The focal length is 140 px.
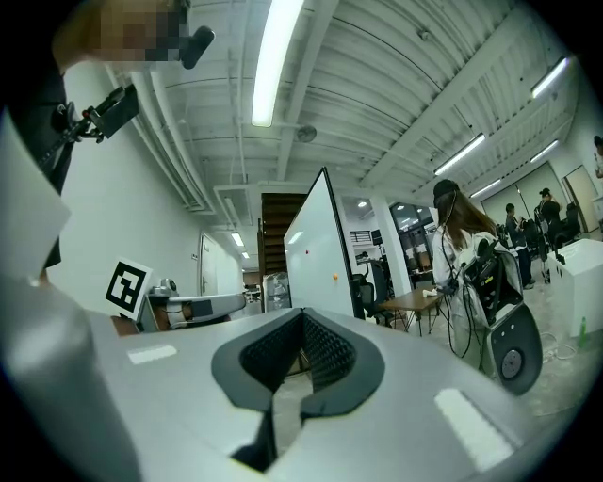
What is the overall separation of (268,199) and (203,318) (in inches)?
97.55

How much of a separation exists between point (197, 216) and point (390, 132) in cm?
364.0

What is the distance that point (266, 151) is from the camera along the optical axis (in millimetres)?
1716

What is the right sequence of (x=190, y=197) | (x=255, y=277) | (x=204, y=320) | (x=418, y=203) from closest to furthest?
(x=204, y=320)
(x=190, y=197)
(x=418, y=203)
(x=255, y=277)

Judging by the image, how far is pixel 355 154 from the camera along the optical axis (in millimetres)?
1939

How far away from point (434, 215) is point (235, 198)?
236.53 inches

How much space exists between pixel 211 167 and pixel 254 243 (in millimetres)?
2752

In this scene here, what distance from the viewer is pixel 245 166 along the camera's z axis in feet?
6.174

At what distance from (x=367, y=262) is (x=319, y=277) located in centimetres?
219.8

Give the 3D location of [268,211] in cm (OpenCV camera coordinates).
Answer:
(-63.2, -50.0, 257.1)

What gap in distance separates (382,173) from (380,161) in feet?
0.690

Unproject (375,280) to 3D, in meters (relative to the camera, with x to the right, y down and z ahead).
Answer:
(1.403, 0.814, 2.517)

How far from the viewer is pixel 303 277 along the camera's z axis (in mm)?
1080

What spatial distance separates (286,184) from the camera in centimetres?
210.2

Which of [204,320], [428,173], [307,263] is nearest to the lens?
[204,320]

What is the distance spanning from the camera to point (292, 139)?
1477 millimetres

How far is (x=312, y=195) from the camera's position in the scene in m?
0.846

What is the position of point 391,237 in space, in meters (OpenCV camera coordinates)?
(1.591, -0.008, 2.313)

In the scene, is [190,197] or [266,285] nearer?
[190,197]

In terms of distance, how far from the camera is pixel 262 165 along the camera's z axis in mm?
1936

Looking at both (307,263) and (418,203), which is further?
(418,203)

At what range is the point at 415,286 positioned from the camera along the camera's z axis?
2383 millimetres

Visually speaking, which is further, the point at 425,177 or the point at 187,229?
the point at 425,177
